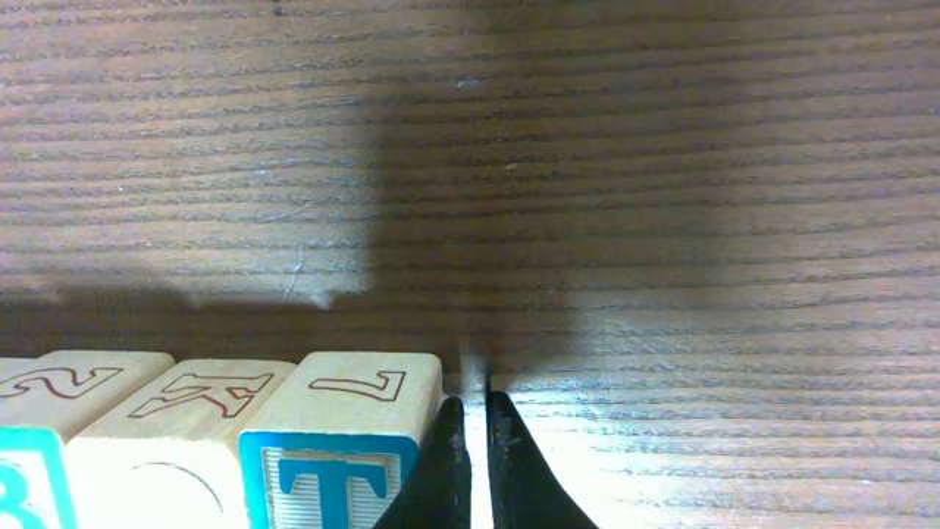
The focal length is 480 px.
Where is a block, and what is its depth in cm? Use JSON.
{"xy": [331, 435], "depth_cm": 7.4}
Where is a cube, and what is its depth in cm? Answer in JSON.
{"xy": [60, 388], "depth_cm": 9.0}
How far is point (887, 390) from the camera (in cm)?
9.7
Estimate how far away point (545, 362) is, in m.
0.10
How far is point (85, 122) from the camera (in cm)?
9.4
